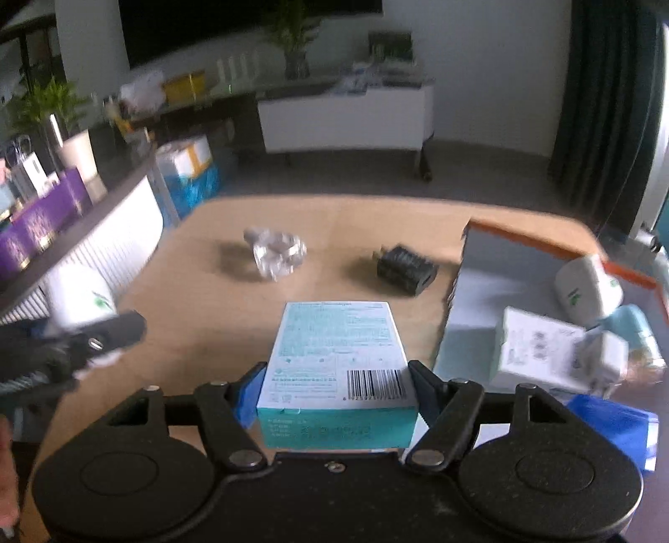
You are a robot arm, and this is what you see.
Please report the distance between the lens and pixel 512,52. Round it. Looks like 95 centimetres.
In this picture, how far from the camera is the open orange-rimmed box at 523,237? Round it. The camera is 24 centimetres from the open orange-rimmed box at 523,237.
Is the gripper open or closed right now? Partly open, around a box
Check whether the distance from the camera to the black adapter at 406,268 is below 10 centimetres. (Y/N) N.
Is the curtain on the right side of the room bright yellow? No, the curtain is dark, not yellow.
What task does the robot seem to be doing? Sorting tabletop items into a box
